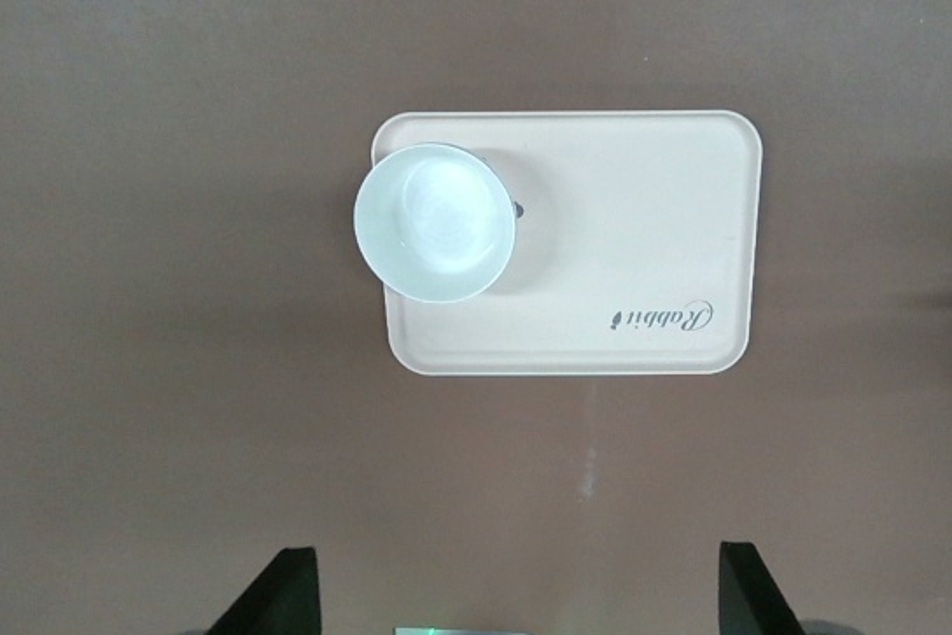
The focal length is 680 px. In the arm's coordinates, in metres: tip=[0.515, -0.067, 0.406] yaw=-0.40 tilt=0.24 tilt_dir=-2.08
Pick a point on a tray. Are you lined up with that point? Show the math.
Tray: at (627, 277)
Going straight down, the gripper lands at: (564, 214)
Gap right in the picture ≈ 0.052 m
Gap up in the picture ≈ -0.054 m
Picture right, in the arm's axes = (cos(yaw), sin(yaw)) = (cos(-0.40), sin(-0.40)) = (0.921, -0.389)
Picture up, in the arm's axes = (-sin(yaw), cos(yaw)) = (0.389, 0.921)
Move = gap right · picture right + gap up · picture up = 0.052 · (0.921, -0.389) + (-0.054) · (0.389, 0.921) = (0.027, -0.070) m
Goal = tip + move = (0.515, -0.067) + (0.027, -0.070) = (0.542, -0.137) m
Length of the move = √(0.027² + (-0.070)²) = 0.075 m
Lined up (within 0.02 m)? 0.075 ≥ 0.02, so no
